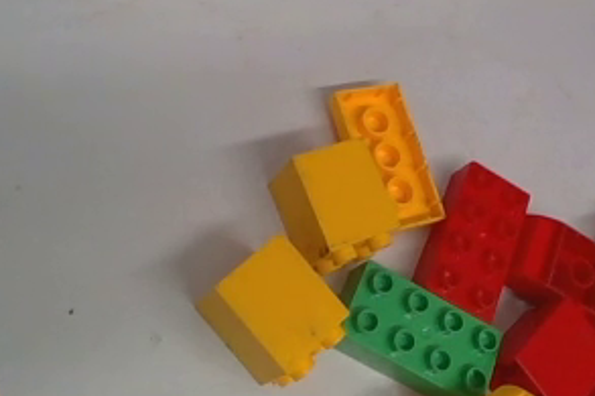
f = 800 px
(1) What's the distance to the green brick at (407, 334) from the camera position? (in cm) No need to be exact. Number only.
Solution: 30
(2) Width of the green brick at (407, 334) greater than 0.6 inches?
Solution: yes
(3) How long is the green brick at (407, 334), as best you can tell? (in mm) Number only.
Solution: 63
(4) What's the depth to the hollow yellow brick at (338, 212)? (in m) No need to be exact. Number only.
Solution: 0.29
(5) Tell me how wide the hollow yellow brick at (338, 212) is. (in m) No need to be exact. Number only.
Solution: 0.04
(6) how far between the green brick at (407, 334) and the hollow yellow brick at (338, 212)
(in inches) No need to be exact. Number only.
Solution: 2
